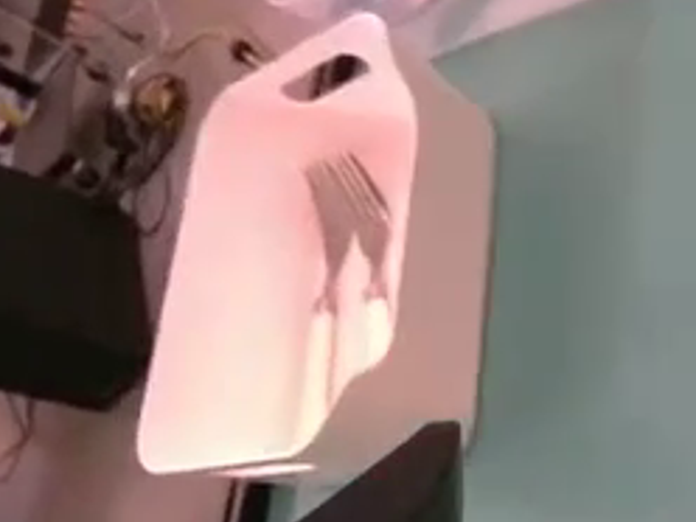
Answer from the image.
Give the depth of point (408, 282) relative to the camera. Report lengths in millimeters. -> 350 mm
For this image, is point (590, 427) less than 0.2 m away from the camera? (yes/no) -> no
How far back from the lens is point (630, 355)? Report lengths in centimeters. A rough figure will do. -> 32 cm
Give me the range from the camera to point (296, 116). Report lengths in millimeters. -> 454 mm
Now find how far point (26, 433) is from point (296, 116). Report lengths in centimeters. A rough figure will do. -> 268 cm
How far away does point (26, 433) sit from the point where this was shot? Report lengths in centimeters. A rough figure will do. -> 291 cm
